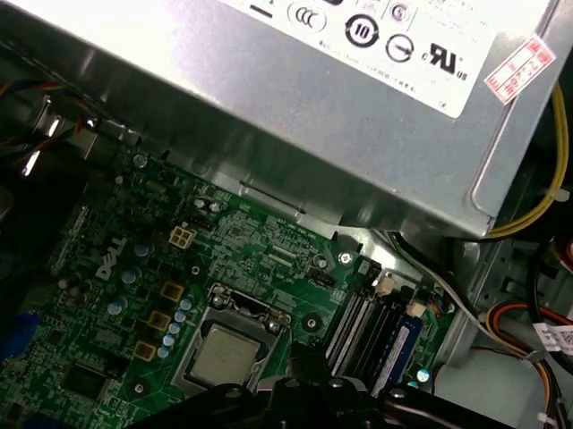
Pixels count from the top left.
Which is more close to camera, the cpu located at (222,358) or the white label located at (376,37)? The white label
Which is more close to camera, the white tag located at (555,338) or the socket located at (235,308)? The white tag
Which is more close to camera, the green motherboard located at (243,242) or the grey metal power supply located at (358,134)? The grey metal power supply
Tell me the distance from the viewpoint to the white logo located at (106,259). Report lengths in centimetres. Approximately 20.3cm
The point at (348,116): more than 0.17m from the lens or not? No
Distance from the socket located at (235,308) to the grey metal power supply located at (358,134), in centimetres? Approximately 15.9cm
